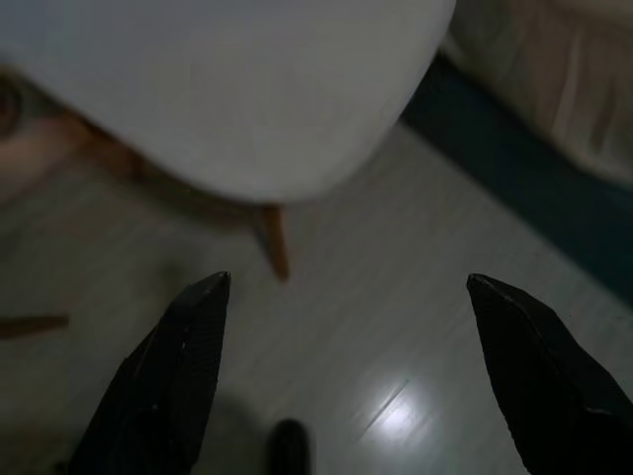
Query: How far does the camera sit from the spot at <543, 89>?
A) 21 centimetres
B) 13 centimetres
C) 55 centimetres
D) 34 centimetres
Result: C)
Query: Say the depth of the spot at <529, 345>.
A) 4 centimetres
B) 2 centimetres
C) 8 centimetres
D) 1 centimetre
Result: C)
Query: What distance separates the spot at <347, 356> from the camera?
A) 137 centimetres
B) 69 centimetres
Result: B)
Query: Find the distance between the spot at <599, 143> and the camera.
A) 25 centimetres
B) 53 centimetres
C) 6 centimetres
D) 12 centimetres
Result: B)
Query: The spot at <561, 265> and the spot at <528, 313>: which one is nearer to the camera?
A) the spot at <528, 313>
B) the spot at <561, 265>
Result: A)
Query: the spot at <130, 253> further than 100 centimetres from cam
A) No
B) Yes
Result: A)
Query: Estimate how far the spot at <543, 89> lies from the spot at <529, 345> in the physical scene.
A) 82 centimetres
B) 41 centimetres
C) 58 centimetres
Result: C)
